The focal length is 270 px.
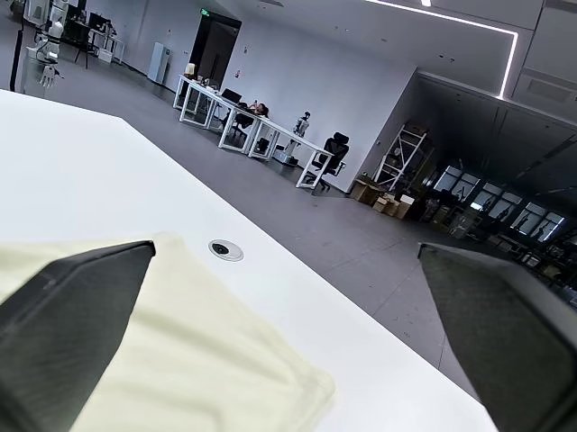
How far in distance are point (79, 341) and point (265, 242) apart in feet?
1.547

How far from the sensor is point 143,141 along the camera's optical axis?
76.7cm

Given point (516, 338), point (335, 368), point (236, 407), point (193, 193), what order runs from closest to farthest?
point (516, 338), point (236, 407), point (335, 368), point (193, 193)

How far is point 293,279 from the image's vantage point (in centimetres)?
45.4

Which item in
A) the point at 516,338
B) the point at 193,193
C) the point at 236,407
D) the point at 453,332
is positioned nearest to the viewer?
the point at 516,338

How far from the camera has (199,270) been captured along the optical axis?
37.1 centimetres

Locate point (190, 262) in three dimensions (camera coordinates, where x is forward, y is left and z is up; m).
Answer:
(0.379, 0.135, -0.043)

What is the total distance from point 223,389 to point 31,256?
233 millimetres

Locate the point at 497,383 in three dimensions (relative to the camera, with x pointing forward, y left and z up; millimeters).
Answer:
(61, -47, -34)

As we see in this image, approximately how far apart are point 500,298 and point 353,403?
283 millimetres

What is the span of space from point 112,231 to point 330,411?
1.115 feet

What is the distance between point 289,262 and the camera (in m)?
0.503

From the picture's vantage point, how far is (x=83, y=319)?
0.062 metres

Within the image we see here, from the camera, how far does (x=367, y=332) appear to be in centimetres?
41.1

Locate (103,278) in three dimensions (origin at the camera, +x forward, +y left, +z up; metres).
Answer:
(0.070, 0.047, -0.012)

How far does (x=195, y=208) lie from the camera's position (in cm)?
53.5

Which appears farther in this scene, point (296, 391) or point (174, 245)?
point (174, 245)

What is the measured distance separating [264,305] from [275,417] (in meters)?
0.141

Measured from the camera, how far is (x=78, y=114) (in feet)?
2.390

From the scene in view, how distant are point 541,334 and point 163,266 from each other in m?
0.362

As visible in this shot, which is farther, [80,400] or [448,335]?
[448,335]

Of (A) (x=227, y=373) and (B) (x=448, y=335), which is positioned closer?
(B) (x=448, y=335)

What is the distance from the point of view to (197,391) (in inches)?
9.04
